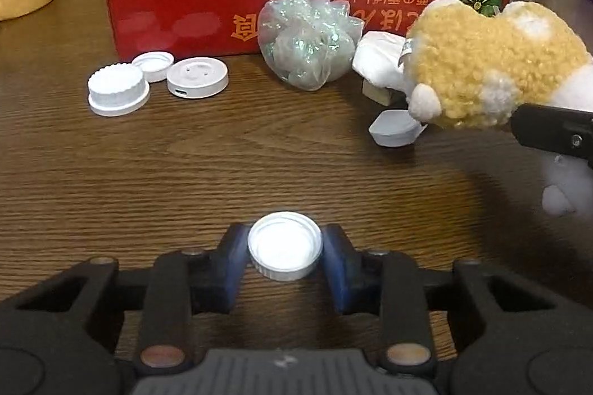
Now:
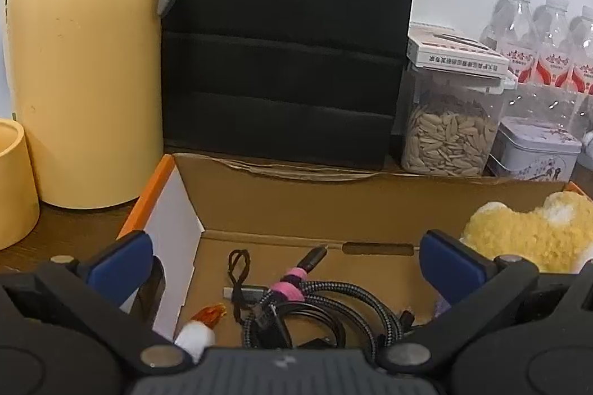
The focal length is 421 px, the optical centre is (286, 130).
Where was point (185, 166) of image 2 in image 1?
out of view
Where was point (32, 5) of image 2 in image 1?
out of view
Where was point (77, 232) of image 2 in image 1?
out of view
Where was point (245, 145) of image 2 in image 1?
out of view
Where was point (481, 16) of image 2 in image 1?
out of view
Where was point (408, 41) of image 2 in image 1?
out of view
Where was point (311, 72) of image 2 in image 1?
out of view
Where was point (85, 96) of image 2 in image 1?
out of view
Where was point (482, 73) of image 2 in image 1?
out of view
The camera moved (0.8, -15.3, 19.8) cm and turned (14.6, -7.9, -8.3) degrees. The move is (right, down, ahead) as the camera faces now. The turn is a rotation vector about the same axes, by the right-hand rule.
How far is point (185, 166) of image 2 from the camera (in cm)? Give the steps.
Match in image 1: out of view, so can't triangulate
Estimated depth ~ 29.0 cm
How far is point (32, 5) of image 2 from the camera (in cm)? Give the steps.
Match in image 1: out of view, so can't triangulate
Estimated depth ~ 26.2 cm
